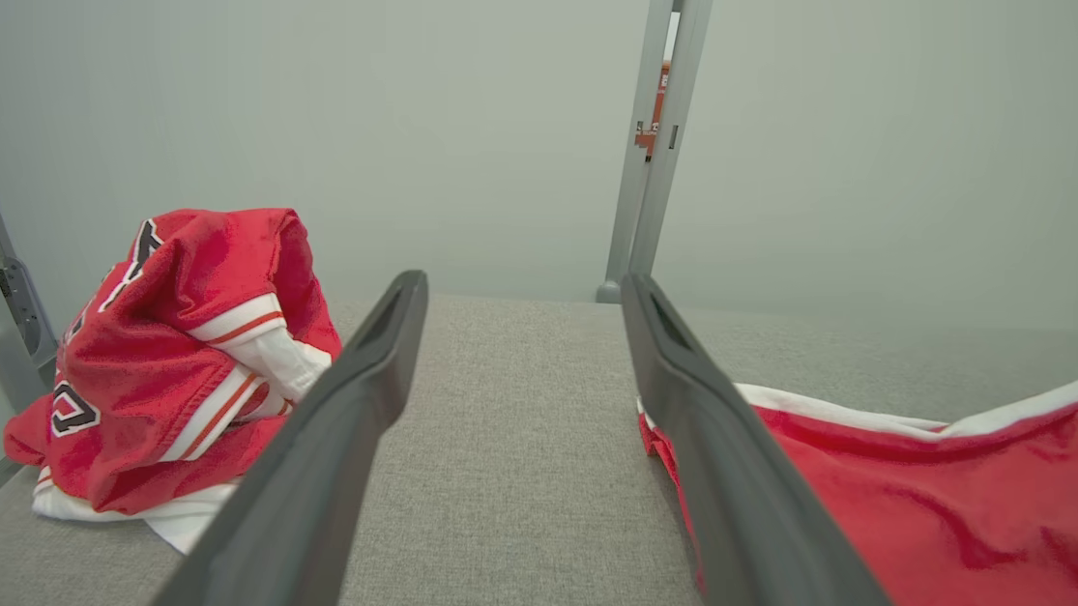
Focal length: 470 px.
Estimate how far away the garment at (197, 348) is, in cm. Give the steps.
Actual size ≈ 19.1 cm
Edges: (78, 518), (293, 212)
Size in the image = √((293 − 78)² + (518 − 212)²) = 374 px
Distance from the camera = focal length × actual size ÷ size in the image = 470 × 19.1 ÷ 374 = 24.0 cm
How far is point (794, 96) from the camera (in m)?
0.66
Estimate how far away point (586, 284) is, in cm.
79.2
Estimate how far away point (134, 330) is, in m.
0.20
